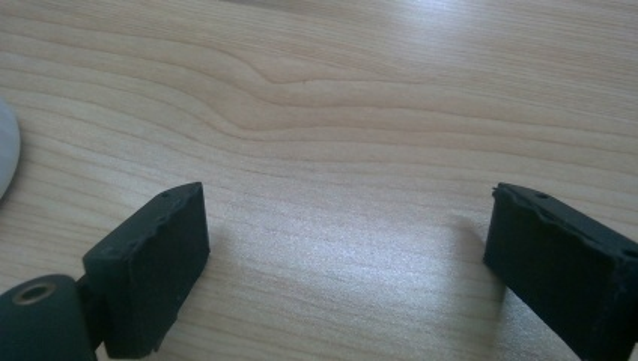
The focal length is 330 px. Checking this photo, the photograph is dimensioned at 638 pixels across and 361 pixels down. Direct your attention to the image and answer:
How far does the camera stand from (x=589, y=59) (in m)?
0.139

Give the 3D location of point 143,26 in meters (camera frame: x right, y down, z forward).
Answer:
(-0.081, -0.071, 0.150)

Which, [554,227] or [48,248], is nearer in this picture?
[554,227]

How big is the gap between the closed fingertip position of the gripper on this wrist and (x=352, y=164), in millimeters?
13

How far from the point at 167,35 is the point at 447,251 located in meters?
0.147

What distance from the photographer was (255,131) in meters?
0.122

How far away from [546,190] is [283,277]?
93mm

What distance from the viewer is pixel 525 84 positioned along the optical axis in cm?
13.2

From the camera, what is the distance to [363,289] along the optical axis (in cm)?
9.6

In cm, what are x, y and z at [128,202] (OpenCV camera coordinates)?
(-6.3, 0.7, 10.9)

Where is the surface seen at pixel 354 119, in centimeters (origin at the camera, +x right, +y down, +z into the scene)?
(1.4, -2.3, 12.4)

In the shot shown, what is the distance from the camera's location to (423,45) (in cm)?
14.3

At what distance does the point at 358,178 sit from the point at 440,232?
0.103ft

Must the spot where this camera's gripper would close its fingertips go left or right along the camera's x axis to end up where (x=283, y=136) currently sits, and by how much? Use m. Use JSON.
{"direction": "left", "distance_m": 0.022}

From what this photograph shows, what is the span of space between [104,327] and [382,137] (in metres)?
0.098

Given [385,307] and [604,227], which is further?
[385,307]

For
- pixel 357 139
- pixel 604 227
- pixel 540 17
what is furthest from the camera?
pixel 540 17

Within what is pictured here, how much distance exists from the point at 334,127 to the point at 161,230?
75 millimetres

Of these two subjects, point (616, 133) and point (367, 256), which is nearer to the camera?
point (367, 256)

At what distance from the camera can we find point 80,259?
99 mm

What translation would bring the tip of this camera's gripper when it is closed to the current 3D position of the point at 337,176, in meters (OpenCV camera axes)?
(-0.002, -0.008, 0.001)

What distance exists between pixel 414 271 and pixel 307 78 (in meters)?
0.085

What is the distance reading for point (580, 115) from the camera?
12.5cm

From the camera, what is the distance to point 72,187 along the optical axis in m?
0.111

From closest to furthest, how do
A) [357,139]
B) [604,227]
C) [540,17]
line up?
[604,227]
[357,139]
[540,17]

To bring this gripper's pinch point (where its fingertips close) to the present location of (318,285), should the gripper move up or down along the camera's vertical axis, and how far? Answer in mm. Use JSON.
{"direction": "down", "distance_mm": 24}

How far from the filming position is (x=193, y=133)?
12.2 centimetres
